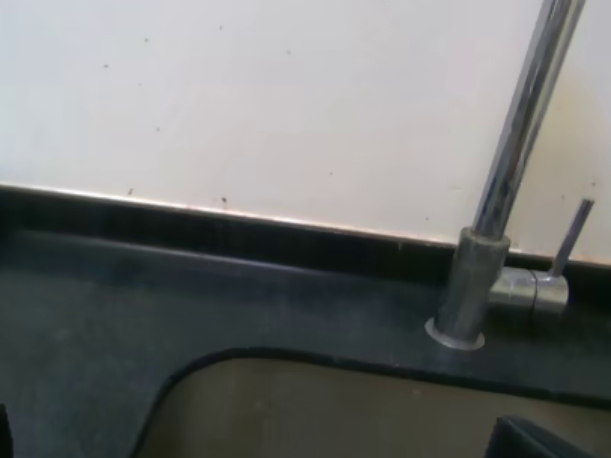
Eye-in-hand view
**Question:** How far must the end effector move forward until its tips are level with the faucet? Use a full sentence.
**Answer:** The approach-axis offset between the TCP and the faucet is 0.26 m.

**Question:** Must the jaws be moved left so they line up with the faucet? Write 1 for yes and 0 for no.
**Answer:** 0

